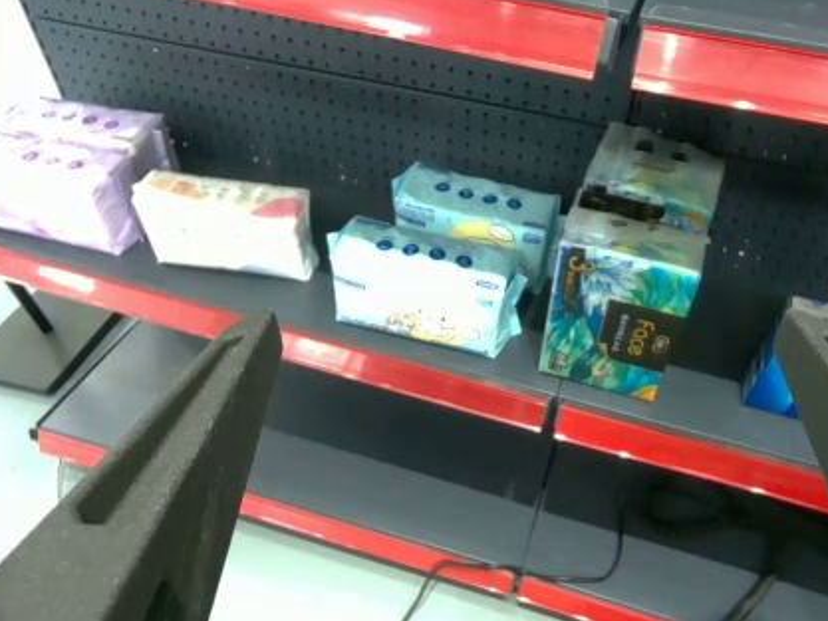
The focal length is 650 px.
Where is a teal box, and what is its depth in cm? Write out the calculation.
Pixel: (628, 260)
Opposite edges: (554, 282), (683, 320)
Apparent size = sqrt((683 - 554)^2 + (320 - 282)^2) = 134 px
Actual size ≈ 12.9 cm
Distance = focal length * actual size / apparent size = 650 * 12.9 / 134 = 62.6 cm
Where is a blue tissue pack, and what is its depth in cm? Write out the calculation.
Pixel: (429, 286)
Opposite edges: (332, 265), (514, 306)
Apparent size = sqrt((514 - 332)^2 + (306 - 265)^2) = 187 px
Actual size ≈ 20.5 cm
Distance = focal length * actual size / apparent size = 650 * 20.5 / 187 = 71.3 cm
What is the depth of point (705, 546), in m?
1.01
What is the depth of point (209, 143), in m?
0.94
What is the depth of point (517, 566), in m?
0.97
